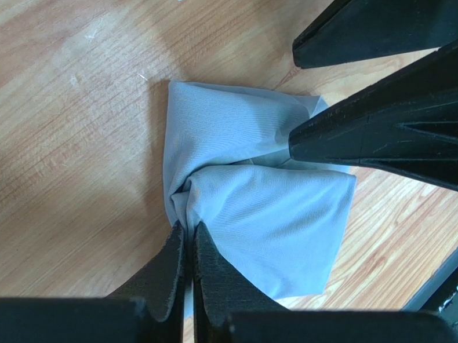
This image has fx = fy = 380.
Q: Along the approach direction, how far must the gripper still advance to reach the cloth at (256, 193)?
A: 0.011 m
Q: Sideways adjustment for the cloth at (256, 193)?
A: 0.026 m to the right
